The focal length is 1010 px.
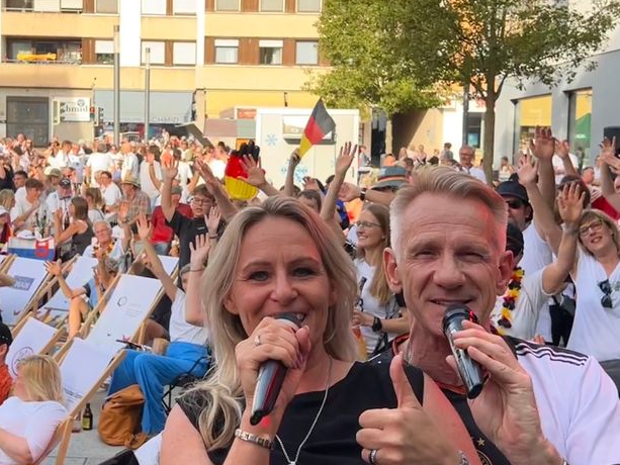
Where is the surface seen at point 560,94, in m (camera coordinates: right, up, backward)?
(7.38, 4.10, -30.76)

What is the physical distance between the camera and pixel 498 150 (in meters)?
39.4

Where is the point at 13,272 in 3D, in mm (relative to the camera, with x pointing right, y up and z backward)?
(-3094, -421, -10384)

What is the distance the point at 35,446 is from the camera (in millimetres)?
5386

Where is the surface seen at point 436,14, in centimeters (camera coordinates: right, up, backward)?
(263, 456, -2143)

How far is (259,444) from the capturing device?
63.2 inches

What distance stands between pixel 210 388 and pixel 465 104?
2546cm

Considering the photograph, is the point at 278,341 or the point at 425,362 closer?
the point at 278,341

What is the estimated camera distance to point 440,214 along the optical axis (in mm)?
2104

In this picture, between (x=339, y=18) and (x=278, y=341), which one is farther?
(x=339, y=18)

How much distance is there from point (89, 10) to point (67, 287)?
46.6 meters

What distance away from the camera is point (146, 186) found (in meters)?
19.2

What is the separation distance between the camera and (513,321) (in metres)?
4.89

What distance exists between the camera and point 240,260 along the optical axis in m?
2.11

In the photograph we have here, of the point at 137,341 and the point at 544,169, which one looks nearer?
the point at 544,169

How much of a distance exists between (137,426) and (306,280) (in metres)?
5.35

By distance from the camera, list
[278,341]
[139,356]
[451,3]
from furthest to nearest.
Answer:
[451,3] → [139,356] → [278,341]

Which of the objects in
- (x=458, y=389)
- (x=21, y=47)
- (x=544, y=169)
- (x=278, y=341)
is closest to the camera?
(x=278, y=341)

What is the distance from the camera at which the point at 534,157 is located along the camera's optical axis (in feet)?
17.7

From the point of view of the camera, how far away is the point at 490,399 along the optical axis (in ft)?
5.50

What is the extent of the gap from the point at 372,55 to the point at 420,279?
30473 millimetres

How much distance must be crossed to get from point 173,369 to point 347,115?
2093 cm

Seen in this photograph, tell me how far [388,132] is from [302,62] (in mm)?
5755
